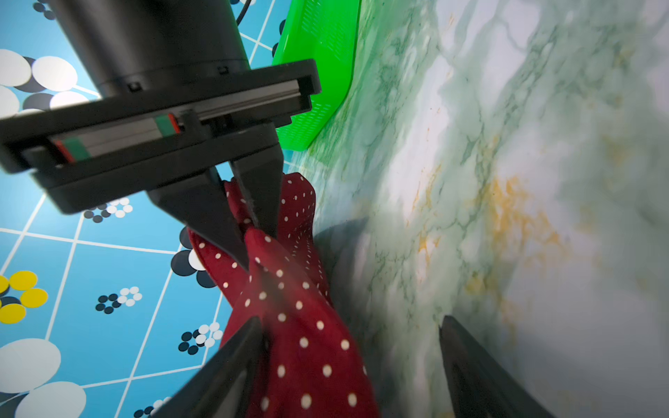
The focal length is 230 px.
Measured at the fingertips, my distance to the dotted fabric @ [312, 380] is 21 mm.
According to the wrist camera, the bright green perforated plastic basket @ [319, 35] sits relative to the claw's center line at 125 mm up.
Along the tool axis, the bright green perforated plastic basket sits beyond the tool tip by 281 mm.
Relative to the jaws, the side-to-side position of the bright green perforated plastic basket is 32 mm to the left.
